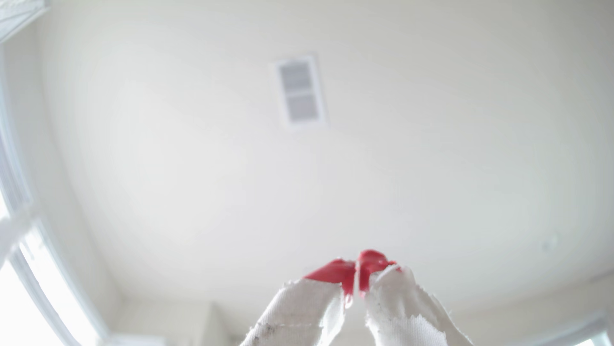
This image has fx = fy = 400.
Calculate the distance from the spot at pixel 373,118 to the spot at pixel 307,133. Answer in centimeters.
Measured in 3D, the distance from the spot at pixel 373,118 to the spot at pixel 307,133 is 30 centimetres.
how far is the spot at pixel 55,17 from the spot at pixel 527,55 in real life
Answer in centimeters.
The vector from the spot at pixel 527,55 to the spot at pixel 55,17 has a length of 253 centimetres.
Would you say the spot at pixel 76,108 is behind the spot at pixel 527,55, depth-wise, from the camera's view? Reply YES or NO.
YES
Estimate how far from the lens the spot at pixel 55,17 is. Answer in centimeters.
The camera sees the spot at pixel 55,17 at a depth of 151 centimetres.
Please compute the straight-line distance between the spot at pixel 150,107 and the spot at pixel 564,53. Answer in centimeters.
Measured point to point, the spot at pixel 150,107 and the spot at pixel 564,53 are 209 centimetres apart.
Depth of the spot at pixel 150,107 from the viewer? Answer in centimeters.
In camera coordinates, the spot at pixel 150,107 has a depth of 176 centimetres.
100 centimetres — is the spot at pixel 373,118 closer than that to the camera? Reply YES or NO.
NO
